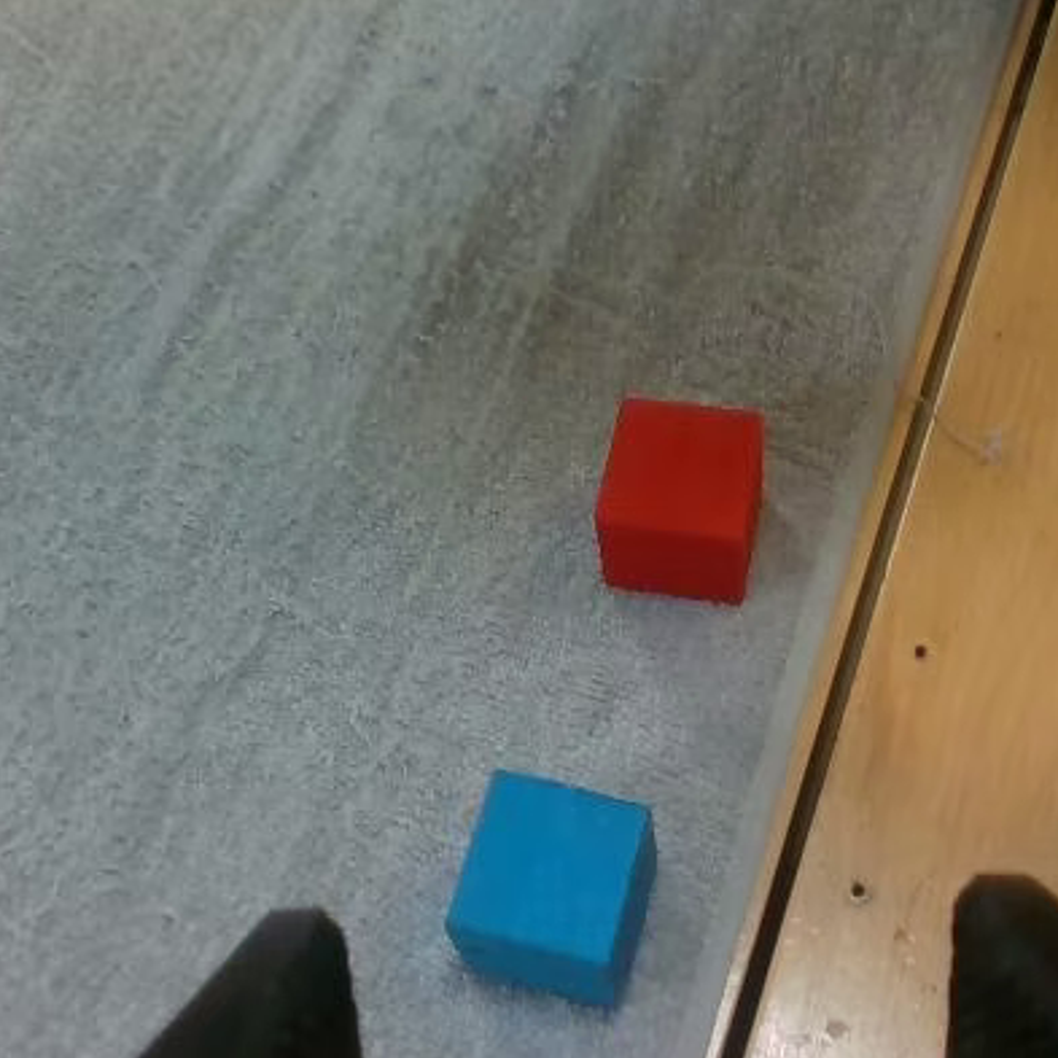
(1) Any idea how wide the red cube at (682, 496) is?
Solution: 4.2 centimeters
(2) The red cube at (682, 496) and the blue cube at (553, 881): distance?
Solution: 10.8 centimeters
